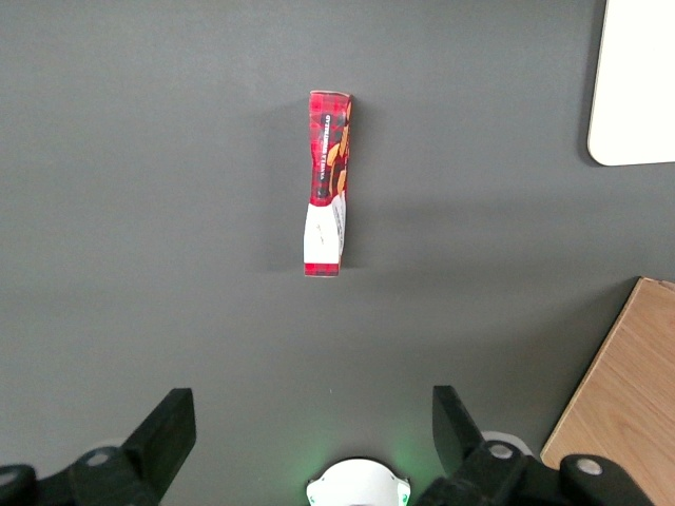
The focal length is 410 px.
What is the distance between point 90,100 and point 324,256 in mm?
364

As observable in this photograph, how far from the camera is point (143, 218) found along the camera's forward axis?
57.2 cm

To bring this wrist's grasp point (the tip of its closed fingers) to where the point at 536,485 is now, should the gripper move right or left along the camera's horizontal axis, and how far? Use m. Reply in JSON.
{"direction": "right", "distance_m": 0.059}

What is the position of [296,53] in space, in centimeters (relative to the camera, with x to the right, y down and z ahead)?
(-5.3, -25.1, 49.9)

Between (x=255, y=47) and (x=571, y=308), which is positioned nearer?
(x=255, y=47)

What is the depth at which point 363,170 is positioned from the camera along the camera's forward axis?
0.55 m

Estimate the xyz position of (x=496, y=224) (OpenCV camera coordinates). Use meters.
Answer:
(0.216, -0.048, 0.565)

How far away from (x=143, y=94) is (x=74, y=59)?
0.293ft

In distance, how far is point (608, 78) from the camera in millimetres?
499

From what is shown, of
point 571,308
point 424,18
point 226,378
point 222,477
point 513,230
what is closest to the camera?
point 424,18

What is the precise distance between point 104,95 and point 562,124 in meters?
0.59

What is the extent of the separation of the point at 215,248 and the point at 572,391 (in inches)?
23.63

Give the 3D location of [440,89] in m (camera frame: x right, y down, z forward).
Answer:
(0.125, -0.212, 0.510)

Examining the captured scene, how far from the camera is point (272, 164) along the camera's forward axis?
0.55 metres

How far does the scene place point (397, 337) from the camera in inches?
24.67

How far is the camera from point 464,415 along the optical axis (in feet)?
0.40

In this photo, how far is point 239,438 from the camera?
0.70 meters

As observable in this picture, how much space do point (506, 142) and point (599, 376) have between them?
14.63 inches

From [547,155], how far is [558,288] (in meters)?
0.19

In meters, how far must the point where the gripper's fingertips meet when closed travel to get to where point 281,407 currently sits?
0.56

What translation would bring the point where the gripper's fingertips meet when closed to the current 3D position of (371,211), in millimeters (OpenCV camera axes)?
(55, -117, 400)

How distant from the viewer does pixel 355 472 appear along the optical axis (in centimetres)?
69.9

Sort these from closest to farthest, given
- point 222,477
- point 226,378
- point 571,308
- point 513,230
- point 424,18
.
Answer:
1. point 424,18
2. point 513,230
3. point 571,308
4. point 226,378
5. point 222,477

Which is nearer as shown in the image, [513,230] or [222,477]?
[513,230]

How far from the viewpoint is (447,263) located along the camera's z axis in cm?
58.5

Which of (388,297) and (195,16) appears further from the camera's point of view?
(388,297)

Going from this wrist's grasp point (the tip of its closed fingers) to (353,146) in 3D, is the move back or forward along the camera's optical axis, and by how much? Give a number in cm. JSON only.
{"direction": "forward", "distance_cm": 37.0}
